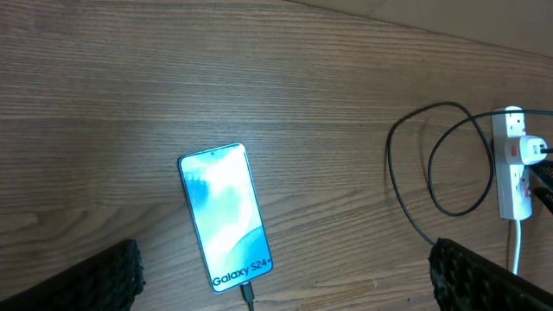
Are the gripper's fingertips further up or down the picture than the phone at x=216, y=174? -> In the picture, the gripper's fingertips appear further down.
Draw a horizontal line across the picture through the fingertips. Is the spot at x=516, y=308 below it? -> Yes.
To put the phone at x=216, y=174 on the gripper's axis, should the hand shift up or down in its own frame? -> Shift down.
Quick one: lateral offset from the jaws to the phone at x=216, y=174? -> Approximately 6.8 cm left.
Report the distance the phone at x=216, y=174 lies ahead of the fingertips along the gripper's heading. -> About 20.3 cm along the axis.
